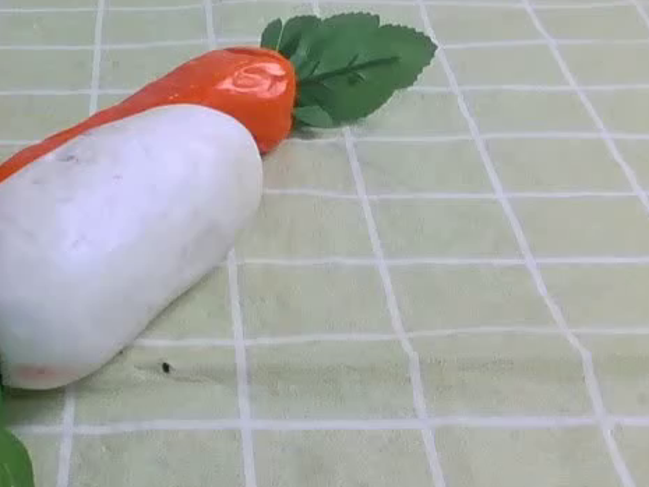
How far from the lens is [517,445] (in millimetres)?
341

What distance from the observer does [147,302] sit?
34.5cm

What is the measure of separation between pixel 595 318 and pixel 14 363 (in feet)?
0.576

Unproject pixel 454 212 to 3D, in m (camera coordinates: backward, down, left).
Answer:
(-0.437, -0.010, -0.044)

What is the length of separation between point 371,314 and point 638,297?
3.27 inches

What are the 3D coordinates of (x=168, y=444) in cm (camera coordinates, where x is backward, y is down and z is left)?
(-32.9, 5.3, 4.1)

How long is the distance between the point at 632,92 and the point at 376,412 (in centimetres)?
22.8

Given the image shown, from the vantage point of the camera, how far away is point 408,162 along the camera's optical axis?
463mm

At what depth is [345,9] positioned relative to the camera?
574 millimetres

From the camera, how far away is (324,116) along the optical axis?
18.87 inches

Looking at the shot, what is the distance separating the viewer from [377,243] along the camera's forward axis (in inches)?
16.39

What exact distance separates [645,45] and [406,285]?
0.217m

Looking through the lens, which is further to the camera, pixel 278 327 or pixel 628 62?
pixel 628 62

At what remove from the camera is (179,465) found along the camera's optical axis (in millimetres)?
324

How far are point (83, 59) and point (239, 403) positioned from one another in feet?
0.742

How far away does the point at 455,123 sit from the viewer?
1.607 feet

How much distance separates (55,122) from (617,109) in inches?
8.54

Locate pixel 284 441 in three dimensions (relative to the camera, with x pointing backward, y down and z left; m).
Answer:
(-0.334, 0.052, 0.011)

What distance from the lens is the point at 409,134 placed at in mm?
481
